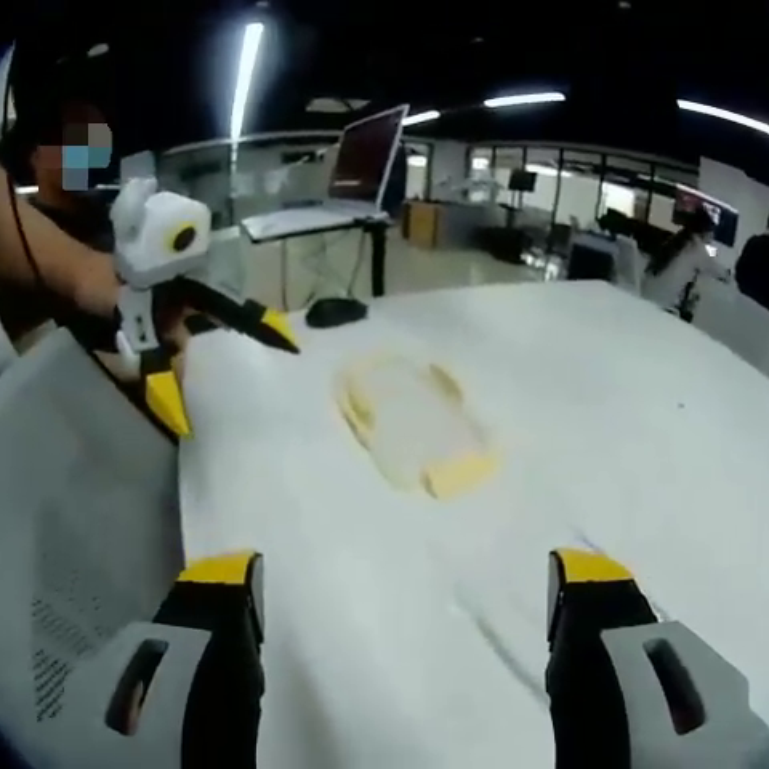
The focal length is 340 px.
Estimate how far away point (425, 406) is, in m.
0.349
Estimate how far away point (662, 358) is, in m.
0.504
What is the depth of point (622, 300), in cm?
81.0
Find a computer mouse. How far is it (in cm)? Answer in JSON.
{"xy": [335, 311], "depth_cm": 50.8}
